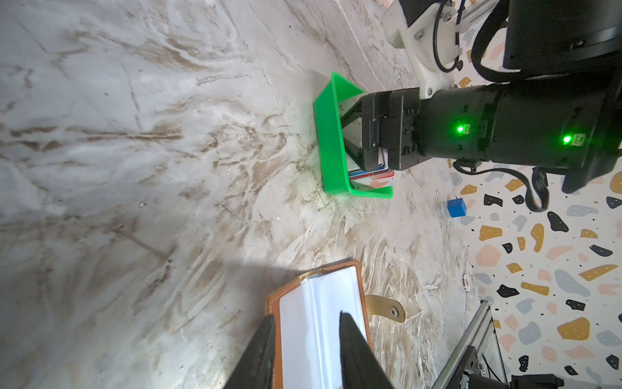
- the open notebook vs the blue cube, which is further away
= blue cube
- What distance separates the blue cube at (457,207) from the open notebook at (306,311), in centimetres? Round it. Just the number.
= 49
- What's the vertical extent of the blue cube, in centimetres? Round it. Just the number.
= 3
